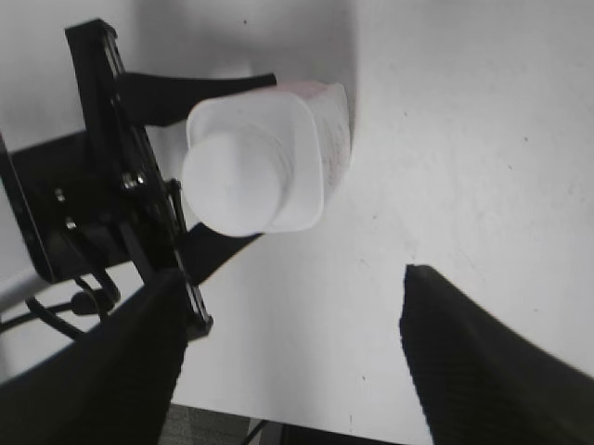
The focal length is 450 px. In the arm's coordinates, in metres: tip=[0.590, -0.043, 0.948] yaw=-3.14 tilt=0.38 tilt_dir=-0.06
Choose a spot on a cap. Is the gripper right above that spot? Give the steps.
Cap: pixel (233, 185)
Spot straight below the gripper: (393, 147)
Error right in the picture ≈ -0.037 m
Error up in the picture ≈ 0.014 m (measured parallel to the ground, though from here the point appears below the landing spot)
Picture right, in the arm's axes = (cos(yaw), sin(yaw)) = (cos(-3.14), sin(-3.14)) = (-1.000, -0.002)
Picture up, in the arm's axes = (-sin(yaw), cos(yaw)) = (0.002, -1.000)
Move = error right · picture right + error up · picture up = -0.037 · (-1.000, -0.002) + 0.014 · (0.002, -1.000) = (0.037, -0.014) m
Goal = tip + move = (0.590, -0.043) + (0.037, -0.014) = (0.627, -0.057) m
Distance to move = √(0.037² + (-0.014)²) = 0.040 m
Lined up (within 0.02 m)? 0.040 ≥ 0.02, so no
